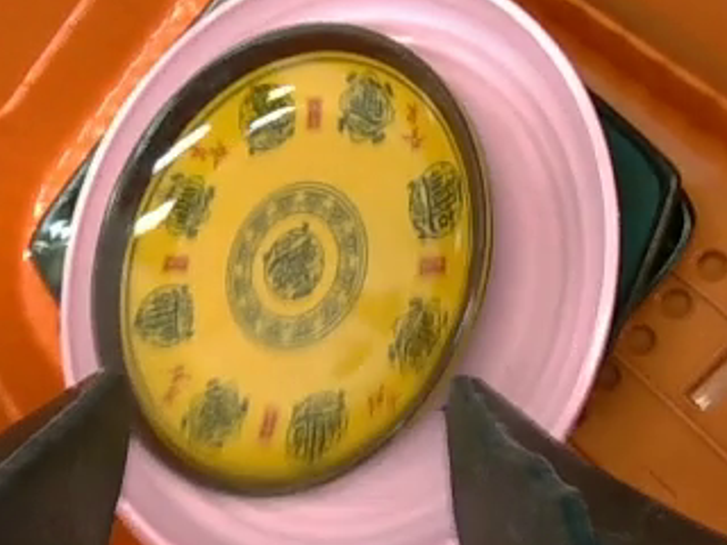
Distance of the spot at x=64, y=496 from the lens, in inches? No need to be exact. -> about 4 in
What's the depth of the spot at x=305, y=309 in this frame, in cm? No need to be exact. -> about 28 cm
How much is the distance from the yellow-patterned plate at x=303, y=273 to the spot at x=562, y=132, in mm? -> about 94 mm
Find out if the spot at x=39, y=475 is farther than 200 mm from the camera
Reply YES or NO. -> NO
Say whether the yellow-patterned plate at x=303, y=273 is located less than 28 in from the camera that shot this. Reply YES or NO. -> YES
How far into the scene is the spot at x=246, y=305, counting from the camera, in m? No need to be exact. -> about 0.29 m
